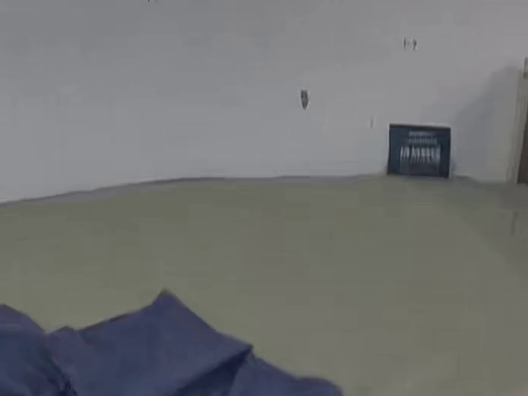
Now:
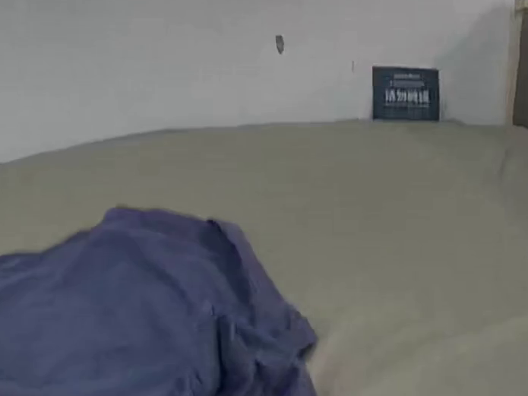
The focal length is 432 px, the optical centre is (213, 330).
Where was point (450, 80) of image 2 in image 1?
[461, 138]
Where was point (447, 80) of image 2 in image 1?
[458, 138]
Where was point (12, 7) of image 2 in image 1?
[44, 44]
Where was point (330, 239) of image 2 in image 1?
[371, 306]
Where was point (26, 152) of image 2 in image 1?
[49, 190]
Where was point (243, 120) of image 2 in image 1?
[264, 171]
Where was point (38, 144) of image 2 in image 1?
[62, 182]
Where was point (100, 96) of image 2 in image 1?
[127, 140]
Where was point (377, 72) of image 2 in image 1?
[394, 129]
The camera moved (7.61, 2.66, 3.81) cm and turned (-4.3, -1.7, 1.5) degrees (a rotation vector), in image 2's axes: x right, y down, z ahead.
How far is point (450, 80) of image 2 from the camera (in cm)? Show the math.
Same point in image 1: (461, 138)
Lens distortion: too large to triangulate
Depth by eye ≈ 86.7 cm
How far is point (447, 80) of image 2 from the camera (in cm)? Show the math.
Same point in image 1: (458, 138)
Lens distortion: too large to triangulate
Depth by eye ≈ 86.9 cm
